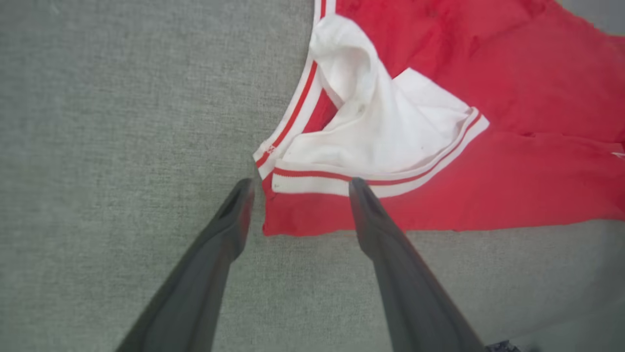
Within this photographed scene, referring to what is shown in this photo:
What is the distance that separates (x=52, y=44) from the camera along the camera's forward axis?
0.13m

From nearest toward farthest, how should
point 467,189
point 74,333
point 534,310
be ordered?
point 74,333, point 467,189, point 534,310

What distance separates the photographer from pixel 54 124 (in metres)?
0.12

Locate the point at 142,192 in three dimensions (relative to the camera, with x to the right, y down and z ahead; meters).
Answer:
(-0.094, 0.014, 0.132)

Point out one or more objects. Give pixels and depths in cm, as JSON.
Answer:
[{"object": "garment", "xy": [488, 162], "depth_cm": 19.6}]

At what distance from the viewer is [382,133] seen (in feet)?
0.44

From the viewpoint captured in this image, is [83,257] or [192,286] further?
[83,257]

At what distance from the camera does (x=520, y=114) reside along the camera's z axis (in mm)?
209

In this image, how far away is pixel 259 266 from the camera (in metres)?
0.15

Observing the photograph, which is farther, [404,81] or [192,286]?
[404,81]

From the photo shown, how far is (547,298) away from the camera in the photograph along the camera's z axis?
0.761ft

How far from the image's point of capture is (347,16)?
169 mm

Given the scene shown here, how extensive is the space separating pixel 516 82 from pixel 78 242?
347mm

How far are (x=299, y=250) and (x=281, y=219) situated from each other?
0.086ft

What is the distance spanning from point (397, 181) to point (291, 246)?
7.8 centimetres

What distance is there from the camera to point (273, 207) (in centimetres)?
14.5

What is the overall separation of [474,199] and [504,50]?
0.467 ft

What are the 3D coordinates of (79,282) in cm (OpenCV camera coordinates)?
(-12.6, 6.3, 12.3)
